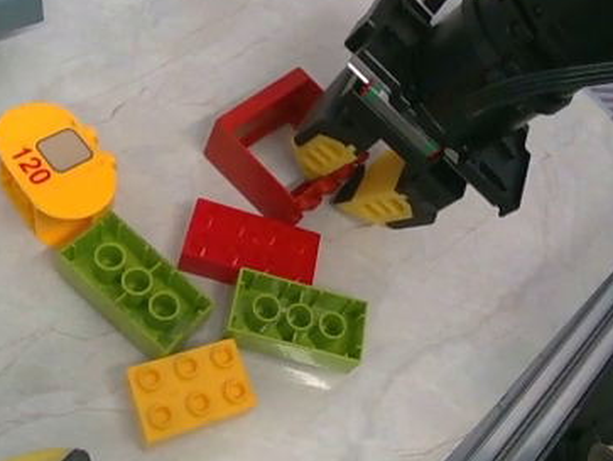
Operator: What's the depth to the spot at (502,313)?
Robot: approx. 36.8 centimeters
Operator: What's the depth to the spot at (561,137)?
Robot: approx. 45.4 centimeters
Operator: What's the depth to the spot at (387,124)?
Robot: approx. 27.6 centimeters
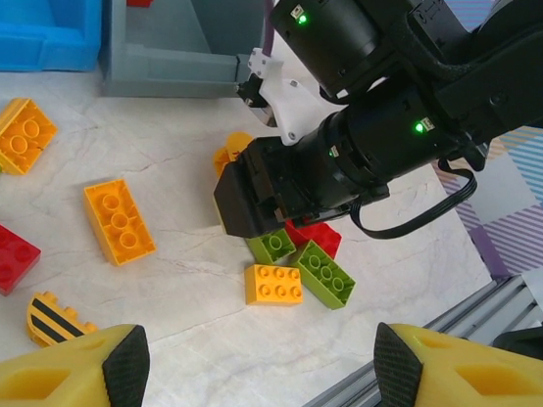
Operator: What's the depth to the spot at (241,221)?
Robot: approx. 28.8 centimeters
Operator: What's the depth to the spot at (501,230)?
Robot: approx. 61.6 centimeters
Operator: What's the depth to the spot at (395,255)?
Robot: approx. 46.7 centimeters
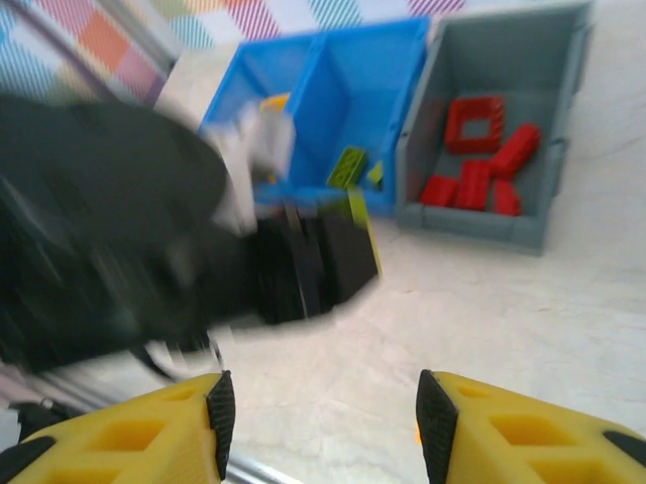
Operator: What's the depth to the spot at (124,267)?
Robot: approx. 10.4 centimeters
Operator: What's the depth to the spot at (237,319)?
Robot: approx. 19.4 centimeters
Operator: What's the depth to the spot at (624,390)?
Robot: approx. 35.1 centimeters
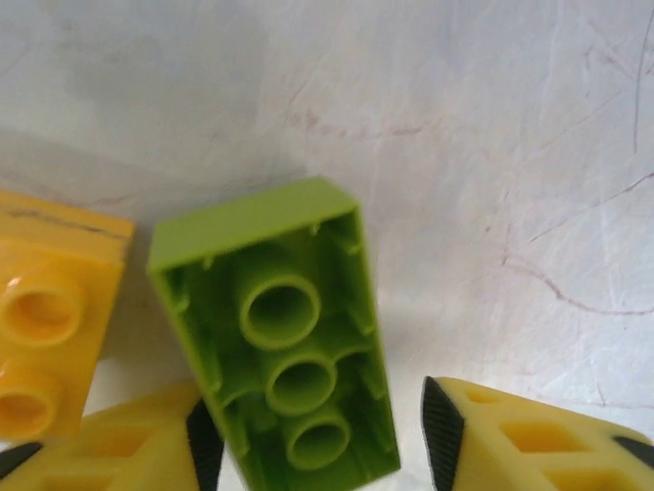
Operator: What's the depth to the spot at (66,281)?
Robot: approx. 5.5 centimeters
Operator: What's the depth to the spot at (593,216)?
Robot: approx. 11.0 centimeters
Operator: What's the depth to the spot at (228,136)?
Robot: approx. 7.2 centimeters
